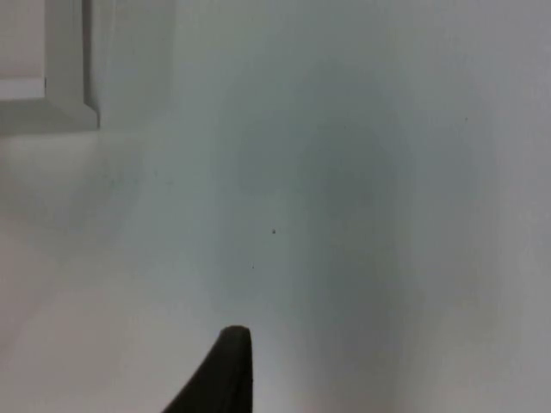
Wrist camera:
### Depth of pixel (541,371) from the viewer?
~12.6 inches

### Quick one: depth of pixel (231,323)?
~13.1 inches

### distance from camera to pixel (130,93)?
~14.1 inches

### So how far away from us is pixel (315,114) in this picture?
~13.8 inches

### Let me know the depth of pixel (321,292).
~13.1 inches

